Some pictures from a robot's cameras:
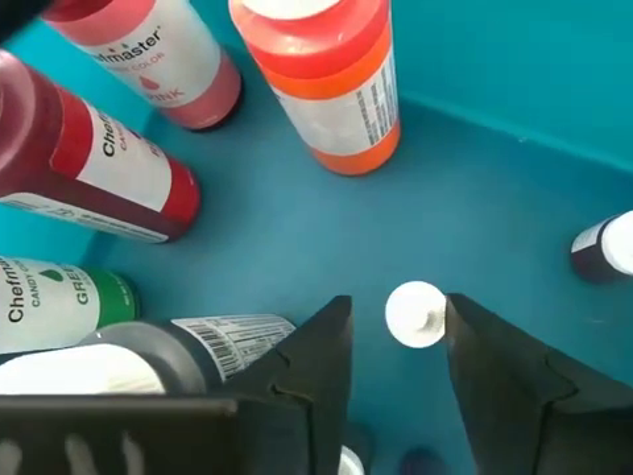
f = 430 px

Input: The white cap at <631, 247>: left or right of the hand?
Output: right
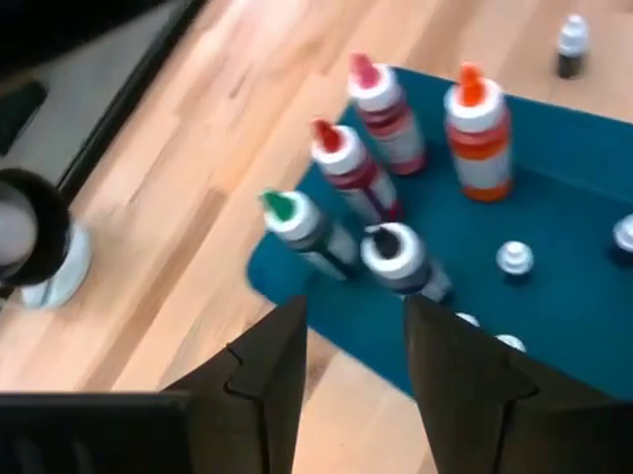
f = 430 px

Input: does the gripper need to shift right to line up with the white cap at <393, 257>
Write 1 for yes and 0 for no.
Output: 1
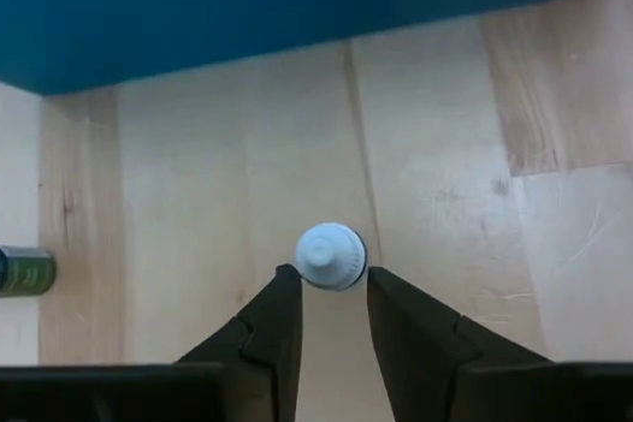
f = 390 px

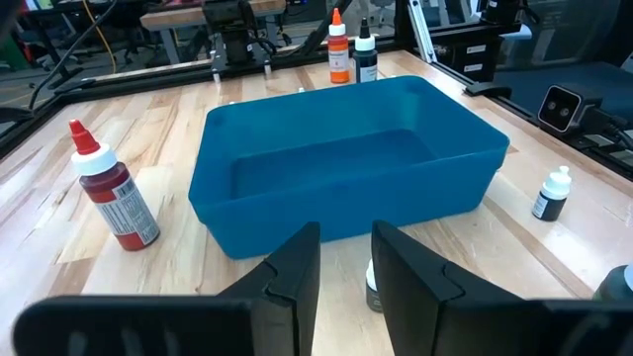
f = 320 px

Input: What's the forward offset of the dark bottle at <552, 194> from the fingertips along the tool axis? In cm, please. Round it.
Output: 14
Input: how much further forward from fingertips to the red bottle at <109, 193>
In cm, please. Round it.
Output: 14
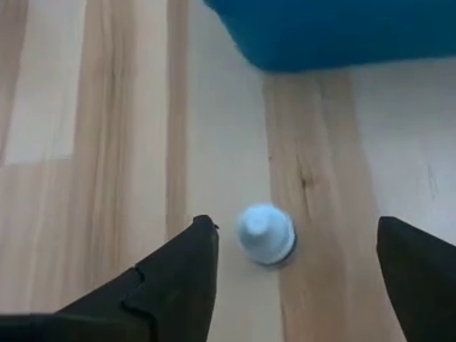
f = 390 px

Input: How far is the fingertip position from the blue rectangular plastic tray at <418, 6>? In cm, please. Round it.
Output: 8
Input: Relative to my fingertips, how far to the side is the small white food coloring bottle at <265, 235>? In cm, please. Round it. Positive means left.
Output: 1
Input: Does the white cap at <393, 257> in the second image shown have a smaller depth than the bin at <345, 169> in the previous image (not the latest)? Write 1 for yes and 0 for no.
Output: 1
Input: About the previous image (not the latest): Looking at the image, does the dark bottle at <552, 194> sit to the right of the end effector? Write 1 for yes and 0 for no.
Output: 1
